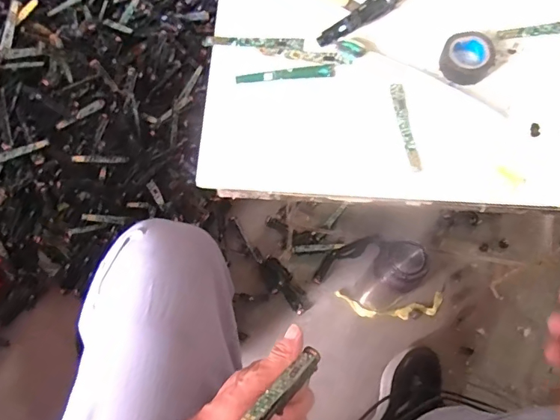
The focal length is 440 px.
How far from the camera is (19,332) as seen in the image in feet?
2.606

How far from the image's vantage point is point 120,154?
863mm

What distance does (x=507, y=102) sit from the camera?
0.447m

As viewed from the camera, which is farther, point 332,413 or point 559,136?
point 332,413

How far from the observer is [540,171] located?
1.356ft

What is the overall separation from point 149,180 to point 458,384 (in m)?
0.681

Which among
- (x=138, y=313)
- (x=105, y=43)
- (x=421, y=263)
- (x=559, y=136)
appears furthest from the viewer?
(x=105, y=43)

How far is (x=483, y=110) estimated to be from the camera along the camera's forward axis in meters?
0.447

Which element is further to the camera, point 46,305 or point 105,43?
point 105,43

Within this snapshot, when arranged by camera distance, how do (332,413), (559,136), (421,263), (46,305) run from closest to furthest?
(559,136) → (421,263) → (332,413) → (46,305)

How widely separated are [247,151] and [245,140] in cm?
1.2

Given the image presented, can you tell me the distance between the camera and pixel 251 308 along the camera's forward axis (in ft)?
2.621

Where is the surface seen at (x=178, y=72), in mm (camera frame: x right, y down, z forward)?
(-209, -281, 953)

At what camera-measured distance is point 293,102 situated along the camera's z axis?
1.480 ft

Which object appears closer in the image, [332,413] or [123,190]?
[332,413]

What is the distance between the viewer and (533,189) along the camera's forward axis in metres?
0.407

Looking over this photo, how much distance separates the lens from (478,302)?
0.810 meters

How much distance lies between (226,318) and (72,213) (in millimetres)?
575

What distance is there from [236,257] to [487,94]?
53.1cm

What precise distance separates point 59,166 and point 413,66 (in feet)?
2.132

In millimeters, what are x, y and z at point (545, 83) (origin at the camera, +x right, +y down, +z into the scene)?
(268, -126, 451)

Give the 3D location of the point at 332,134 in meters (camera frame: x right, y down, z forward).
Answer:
(0.052, -0.073, 0.440)

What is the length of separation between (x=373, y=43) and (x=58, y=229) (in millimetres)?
679
